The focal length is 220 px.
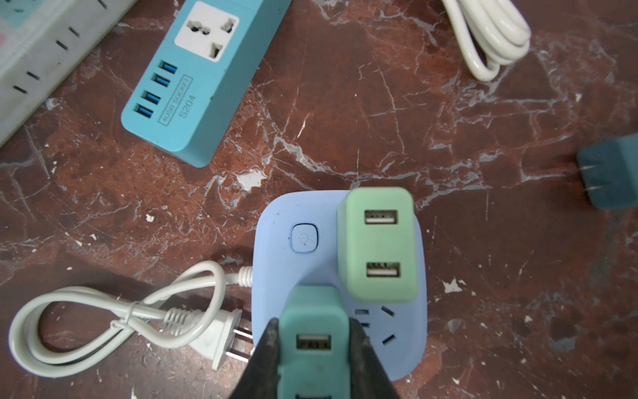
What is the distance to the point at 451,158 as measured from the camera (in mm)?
166

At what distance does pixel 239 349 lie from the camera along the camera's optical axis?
0.151m

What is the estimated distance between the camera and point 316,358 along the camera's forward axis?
2.94 inches

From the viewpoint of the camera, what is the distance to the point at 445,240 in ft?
0.518

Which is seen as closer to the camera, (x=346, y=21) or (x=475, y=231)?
(x=475, y=231)

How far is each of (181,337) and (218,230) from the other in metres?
0.063

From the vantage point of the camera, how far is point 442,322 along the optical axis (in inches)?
5.94

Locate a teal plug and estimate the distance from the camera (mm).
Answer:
(312, 310), 81 mm

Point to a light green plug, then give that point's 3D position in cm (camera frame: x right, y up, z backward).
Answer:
(377, 244), at (2.5, -1.5, -8.4)

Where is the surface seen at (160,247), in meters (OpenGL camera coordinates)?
(-0.108, -0.032, -0.162)

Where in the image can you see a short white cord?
(214, 340)

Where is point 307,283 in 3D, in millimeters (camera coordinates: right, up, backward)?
(-2, -42, -122)

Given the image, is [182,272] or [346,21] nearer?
[182,272]

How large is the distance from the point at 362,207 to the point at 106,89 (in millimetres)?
224

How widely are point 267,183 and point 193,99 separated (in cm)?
6.9

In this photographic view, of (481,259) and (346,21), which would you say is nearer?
(481,259)

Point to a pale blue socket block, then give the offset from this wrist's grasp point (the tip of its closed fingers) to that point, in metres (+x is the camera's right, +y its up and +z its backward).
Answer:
(272, 269), offset (-0.020, 0.015, -0.030)

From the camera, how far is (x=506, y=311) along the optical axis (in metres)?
0.151

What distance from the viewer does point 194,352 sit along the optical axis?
0.152 metres

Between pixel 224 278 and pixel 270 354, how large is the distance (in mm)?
81

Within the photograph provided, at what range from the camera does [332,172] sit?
0.167 m
